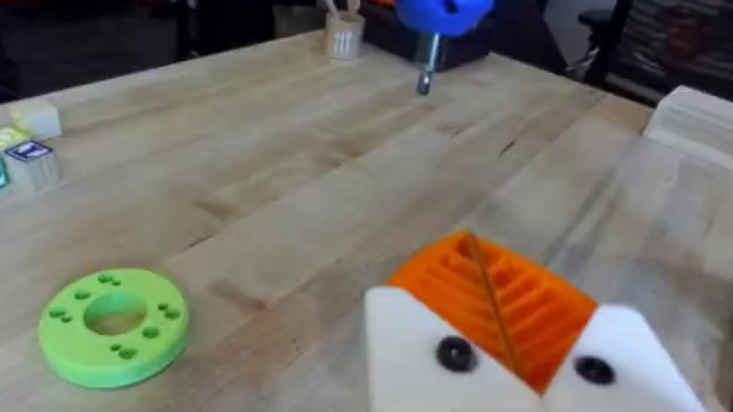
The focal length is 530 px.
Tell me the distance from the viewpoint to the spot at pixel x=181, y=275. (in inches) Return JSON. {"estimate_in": 15.8}
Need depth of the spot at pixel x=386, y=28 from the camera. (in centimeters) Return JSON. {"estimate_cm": 89.1}
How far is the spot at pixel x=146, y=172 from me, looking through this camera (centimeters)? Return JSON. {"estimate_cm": 50.7}
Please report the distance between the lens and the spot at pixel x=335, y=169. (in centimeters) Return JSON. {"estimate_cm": 56.8}
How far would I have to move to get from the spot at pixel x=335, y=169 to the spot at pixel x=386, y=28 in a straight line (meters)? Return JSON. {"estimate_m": 0.416}
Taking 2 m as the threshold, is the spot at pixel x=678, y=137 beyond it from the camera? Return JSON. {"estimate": false}
